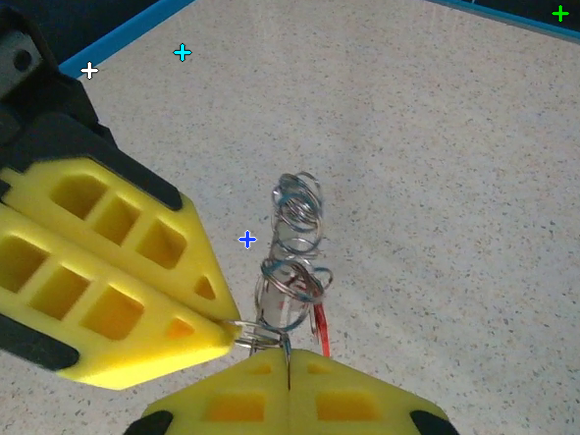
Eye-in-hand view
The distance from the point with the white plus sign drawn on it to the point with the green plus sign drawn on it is 64.3 centimetres.
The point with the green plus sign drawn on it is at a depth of 49.3 centimetres.
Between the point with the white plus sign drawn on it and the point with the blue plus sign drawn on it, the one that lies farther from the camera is the point with the white plus sign drawn on it.
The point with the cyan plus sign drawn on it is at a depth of 55.7 centimetres.
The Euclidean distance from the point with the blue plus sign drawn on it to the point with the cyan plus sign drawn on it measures 34.2 centimetres.
